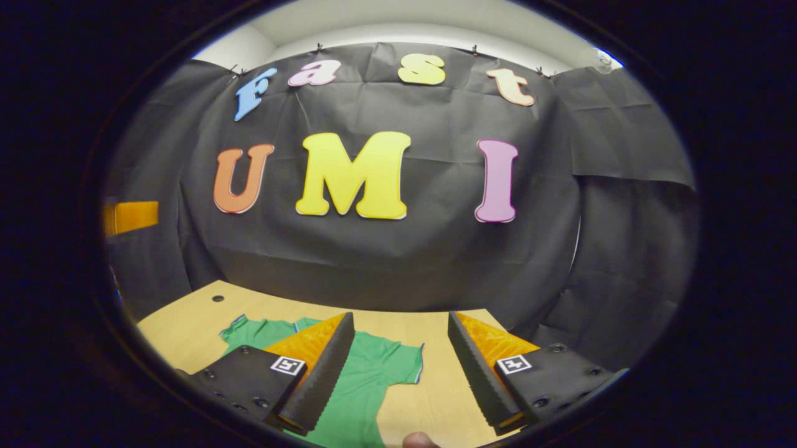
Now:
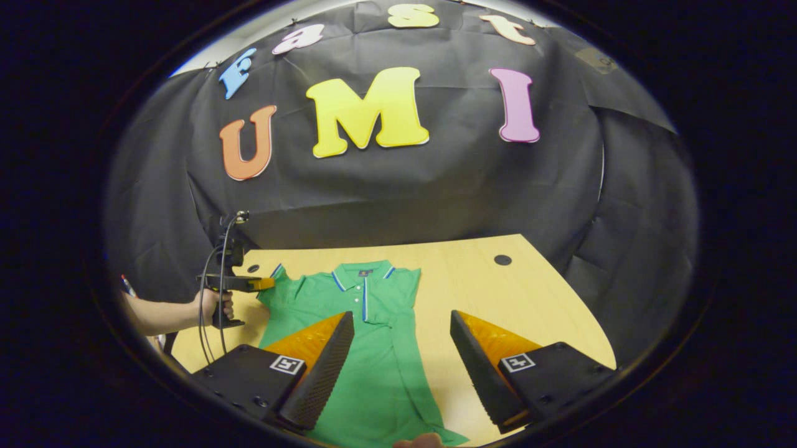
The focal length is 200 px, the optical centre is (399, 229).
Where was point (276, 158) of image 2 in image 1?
[261, 202]
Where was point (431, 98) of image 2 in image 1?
[416, 170]
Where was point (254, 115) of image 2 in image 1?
[253, 149]
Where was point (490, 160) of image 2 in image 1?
[462, 239]
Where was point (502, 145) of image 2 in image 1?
[476, 225]
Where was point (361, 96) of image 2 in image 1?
[351, 158]
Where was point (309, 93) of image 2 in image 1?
[305, 143]
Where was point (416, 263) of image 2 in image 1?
[378, 330]
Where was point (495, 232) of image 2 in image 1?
[460, 307]
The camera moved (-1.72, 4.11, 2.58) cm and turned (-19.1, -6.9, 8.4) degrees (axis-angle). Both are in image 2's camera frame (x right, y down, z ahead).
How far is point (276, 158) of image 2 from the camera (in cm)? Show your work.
Same point in image 1: (261, 202)
Lens distortion: too large to triangulate
Estimated depth ≈ 52.5 cm
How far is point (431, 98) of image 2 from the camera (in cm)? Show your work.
Same point in image 1: (416, 170)
Lens distortion: too large to triangulate
Estimated depth ≈ 45.1 cm
